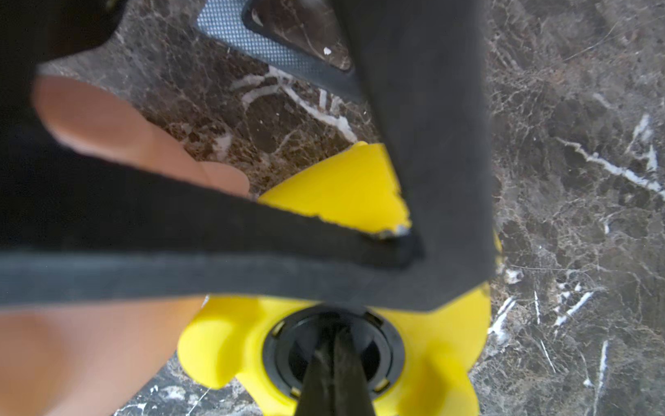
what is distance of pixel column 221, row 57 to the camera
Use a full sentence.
Pixel column 221, row 57 lies at roughly 14.3 cm from the camera.
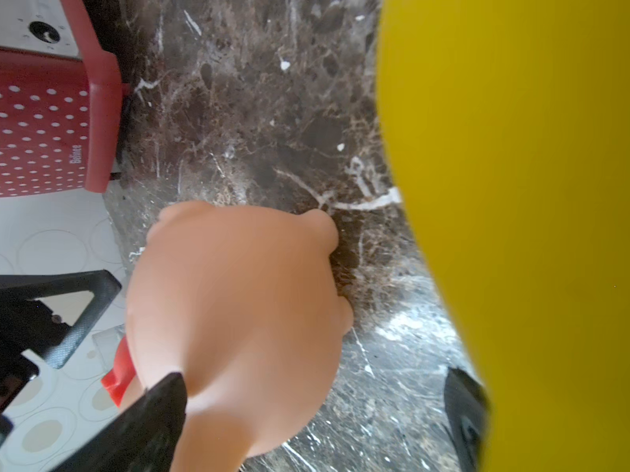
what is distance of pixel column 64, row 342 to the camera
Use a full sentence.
Pixel column 64, row 342 lies at roughly 17.2 cm from the camera.
